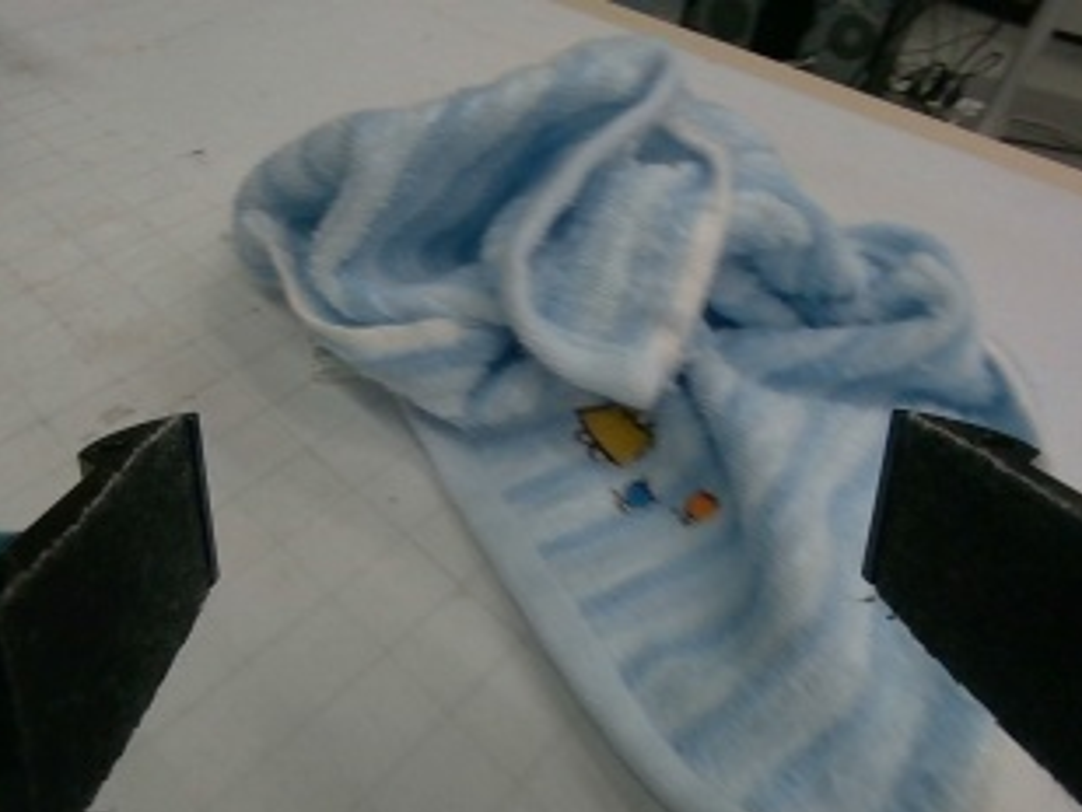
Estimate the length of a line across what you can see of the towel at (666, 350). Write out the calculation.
Real size ≈ 18.2 cm
Edge pixels: (469, 92), (979, 760)
Apparent size = √((979 - 469)² + (760 - 92)²) = 840 px
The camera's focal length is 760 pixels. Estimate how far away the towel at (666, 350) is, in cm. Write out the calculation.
Distance = focal length × real size / apparent size = 760 × 18.2 / 840 = 16.5 cm
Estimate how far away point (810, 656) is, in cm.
17.0
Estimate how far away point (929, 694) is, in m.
0.17
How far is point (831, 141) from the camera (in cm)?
33.4
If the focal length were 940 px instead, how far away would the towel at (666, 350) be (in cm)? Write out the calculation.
Distance = focal length × real size / apparent size = 940 × 18.2 / 840 = 20.4 cm
